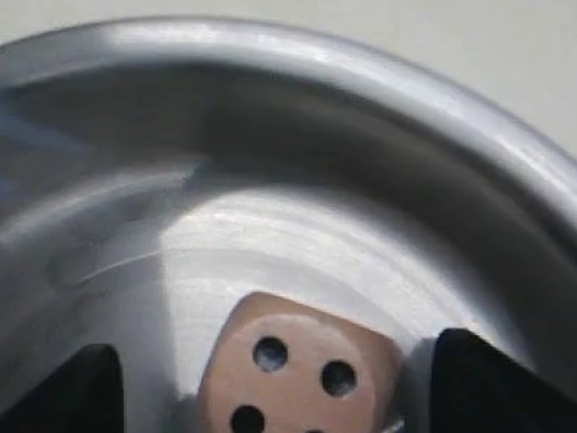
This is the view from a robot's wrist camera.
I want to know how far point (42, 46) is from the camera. It's 4.6 inches away.
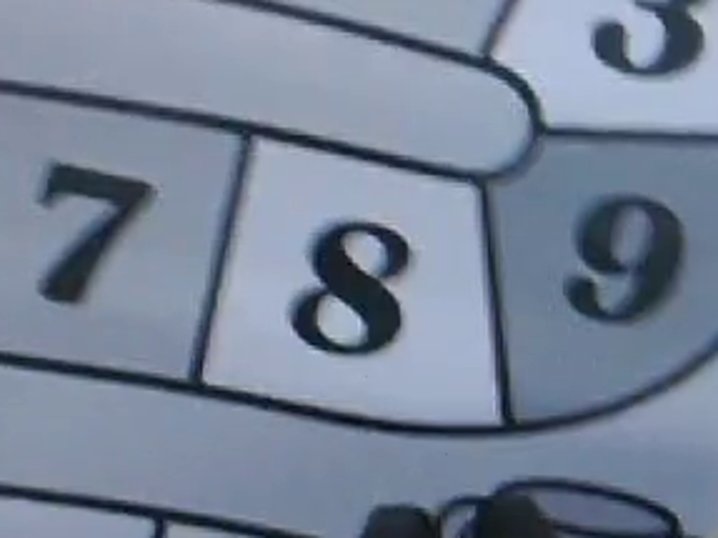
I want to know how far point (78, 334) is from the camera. It's 8.3 inches away.
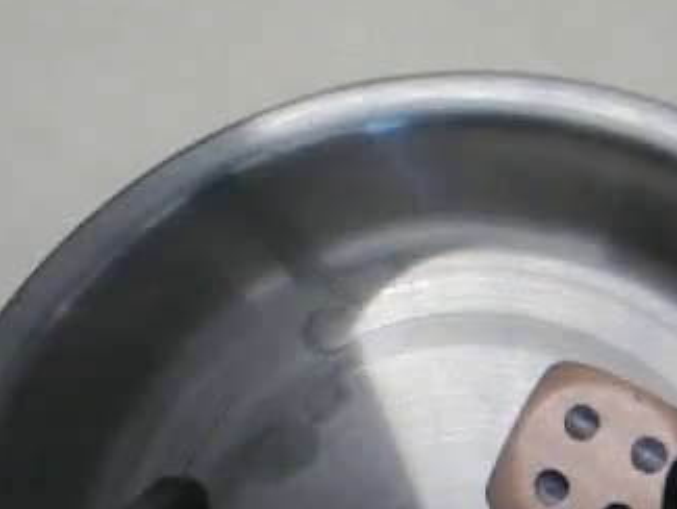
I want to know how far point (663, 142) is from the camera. It's 6.3 inches away.
